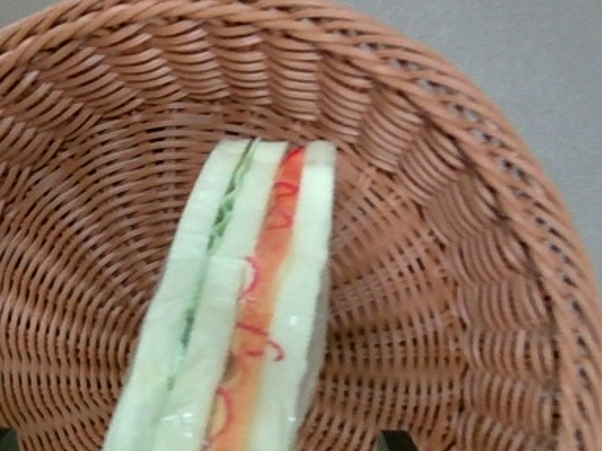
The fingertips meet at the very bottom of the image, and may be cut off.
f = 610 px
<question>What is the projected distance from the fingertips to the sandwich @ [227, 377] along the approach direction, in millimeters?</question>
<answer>roughly 10 millimeters</answer>
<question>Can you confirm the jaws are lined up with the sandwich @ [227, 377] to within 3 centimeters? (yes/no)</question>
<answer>yes</answer>
